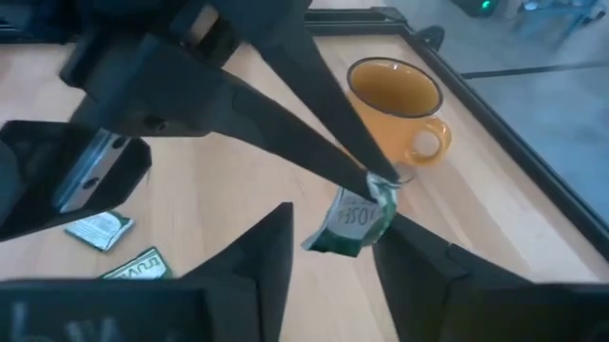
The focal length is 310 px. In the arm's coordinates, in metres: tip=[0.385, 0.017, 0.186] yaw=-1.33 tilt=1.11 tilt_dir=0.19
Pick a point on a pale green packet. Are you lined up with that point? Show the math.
Pale green packet: at (356, 223)
Where the gripper would land, going straight down: (333, 223)
Offset right in the picture ≈ 0.004 m
Offset up in the picture ≈ -0.007 m
Picture right, in the arm's axes = (cos(yaw), sin(yaw)) = (cos(-1.33), sin(-1.33)) = (0.238, -0.971)
Picture up, in the arm's axes = (-sin(yaw), cos(yaw)) = (0.971, 0.238)
Move = offset right × picture right + offset up × picture up = 0.004 × (0.238, -0.971) + (-0.007) × (0.971, 0.238) = (-0.006, -0.006) m
Goal = tip + move = (0.385, 0.017) + (-0.006, -0.006) = (0.379, 0.011) m
Length of the move = √((-0.006)² + (-0.006)²) = 0.008 m
Lined up (within 0.02 m)? 0.008 < 0.02, so yes
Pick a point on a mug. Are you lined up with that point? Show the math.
Mug: at (394, 94)
Where the gripper would land, going straight down: (333, 223)
Offset right in the picture ≈ 0.111 m
Offset up in the picture ≈ 0.268 m
Picture right, in the arm's axes = (cos(yaw), sin(yaw)) = (cos(-1.33), sin(-1.33)) = (0.238, -0.971)
Picture up, in the arm's axes = (-sin(yaw), cos(yaw)) = (0.971, 0.238)
Move = offset right × picture right + offset up × picture up = 0.111 × (0.238, -0.971) + 0.268 × (0.971, 0.238) = (0.287, -0.044) m
Goal = tip + move = (0.385, 0.017) + (0.287, -0.044) = (0.672, -0.027) m
Length of the move = √(0.287² + (-0.044)²) = 0.290 m
Lined up (within 0.02 m)? 0.290 ≥ 0.02, so no
